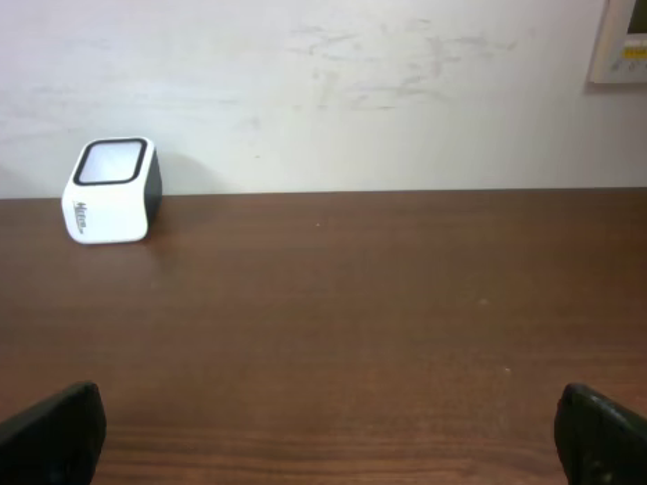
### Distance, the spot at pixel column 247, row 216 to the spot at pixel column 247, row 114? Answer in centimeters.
13.3 cm

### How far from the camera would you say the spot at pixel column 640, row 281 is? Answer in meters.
0.424 m

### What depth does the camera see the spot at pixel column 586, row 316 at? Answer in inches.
15.0 in

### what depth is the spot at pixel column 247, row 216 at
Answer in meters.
0.568 m

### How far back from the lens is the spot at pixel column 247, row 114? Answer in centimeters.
57.9 cm

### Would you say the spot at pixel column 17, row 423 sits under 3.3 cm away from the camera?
no

